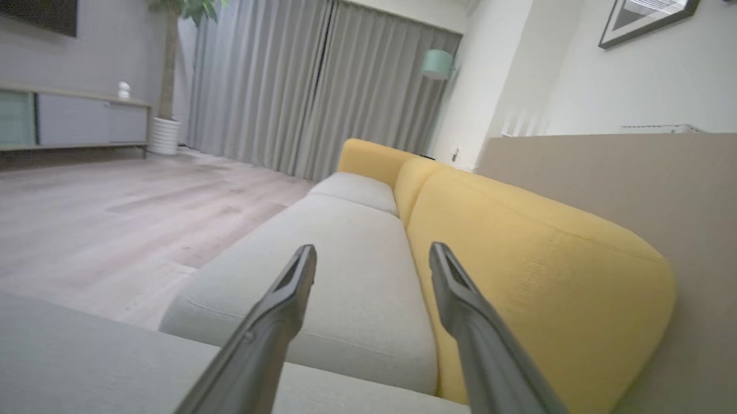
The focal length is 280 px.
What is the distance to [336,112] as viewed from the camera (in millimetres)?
3426

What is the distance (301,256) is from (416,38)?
3815 mm

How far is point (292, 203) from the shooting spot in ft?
8.122

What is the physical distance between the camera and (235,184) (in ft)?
8.381

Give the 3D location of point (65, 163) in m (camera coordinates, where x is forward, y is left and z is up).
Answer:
(1.924, 2.171, 0.476)

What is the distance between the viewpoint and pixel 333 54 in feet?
10.644

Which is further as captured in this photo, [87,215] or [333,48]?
[333,48]

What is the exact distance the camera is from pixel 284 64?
329.0 cm

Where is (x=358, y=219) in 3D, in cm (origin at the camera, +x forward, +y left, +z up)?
(120.3, 4.5, 4.5)

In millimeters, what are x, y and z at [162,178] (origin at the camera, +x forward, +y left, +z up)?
(2184, 1620, 404)

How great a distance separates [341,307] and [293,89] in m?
3.432

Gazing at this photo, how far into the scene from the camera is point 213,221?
5.561 ft

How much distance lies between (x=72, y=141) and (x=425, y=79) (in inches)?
129.03

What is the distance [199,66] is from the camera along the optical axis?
330.9 cm

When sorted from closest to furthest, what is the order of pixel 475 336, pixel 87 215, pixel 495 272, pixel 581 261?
1. pixel 475 336
2. pixel 581 261
3. pixel 495 272
4. pixel 87 215

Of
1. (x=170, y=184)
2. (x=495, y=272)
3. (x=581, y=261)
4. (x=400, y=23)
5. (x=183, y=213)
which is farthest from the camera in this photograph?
(x=400, y=23)

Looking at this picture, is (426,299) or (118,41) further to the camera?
(118,41)

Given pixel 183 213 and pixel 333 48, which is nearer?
pixel 183 213

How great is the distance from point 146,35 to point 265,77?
1.164 m

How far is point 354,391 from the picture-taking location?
401 mm

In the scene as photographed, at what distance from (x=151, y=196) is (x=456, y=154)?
82.76 inches

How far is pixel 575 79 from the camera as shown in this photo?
4.458 ft

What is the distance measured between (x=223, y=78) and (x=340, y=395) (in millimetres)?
3990
